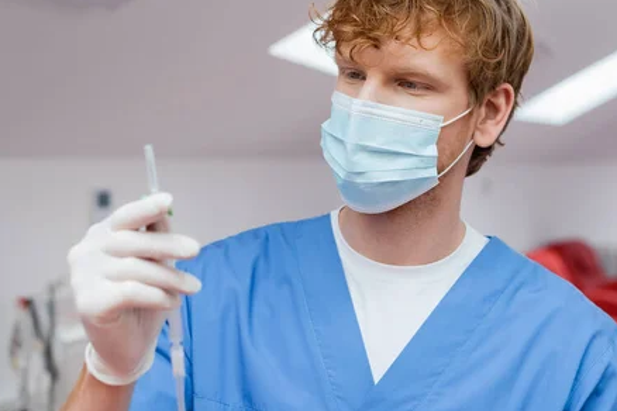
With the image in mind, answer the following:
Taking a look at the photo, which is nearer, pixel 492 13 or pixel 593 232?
pixel 492 13

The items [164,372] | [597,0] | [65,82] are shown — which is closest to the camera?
[164,372]

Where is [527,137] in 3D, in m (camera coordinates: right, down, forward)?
(1.13, -0.35, 4.62)

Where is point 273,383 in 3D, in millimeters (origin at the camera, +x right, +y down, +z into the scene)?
(-46, 240, 1218)

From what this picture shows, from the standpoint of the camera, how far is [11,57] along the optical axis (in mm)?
1845

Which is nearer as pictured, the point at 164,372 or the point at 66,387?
the point at 164,372

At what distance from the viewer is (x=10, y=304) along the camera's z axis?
230 cm

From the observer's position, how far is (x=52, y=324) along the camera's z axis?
2.18 m

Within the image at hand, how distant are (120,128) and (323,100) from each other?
2.51 ft

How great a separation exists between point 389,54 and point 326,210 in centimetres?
248

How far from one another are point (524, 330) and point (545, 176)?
4508 mm

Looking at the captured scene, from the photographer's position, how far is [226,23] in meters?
2.18

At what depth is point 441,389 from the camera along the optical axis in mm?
1216

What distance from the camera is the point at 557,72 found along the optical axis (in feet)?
12.1

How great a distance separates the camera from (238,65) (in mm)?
2417

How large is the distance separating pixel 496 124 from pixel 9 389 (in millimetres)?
1558

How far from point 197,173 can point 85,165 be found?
53cm

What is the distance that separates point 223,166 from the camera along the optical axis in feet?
10.2

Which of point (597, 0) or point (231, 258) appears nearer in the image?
point (231, 258)

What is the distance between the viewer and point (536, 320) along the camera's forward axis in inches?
49.4

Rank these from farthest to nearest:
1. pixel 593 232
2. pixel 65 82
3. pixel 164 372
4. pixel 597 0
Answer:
pixel 593 232, pixel 597 0, pixel 65 82, pixel 164 372

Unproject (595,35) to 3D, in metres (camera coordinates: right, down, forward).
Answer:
(1.11, -0.66, 3.46)

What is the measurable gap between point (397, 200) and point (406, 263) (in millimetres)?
94
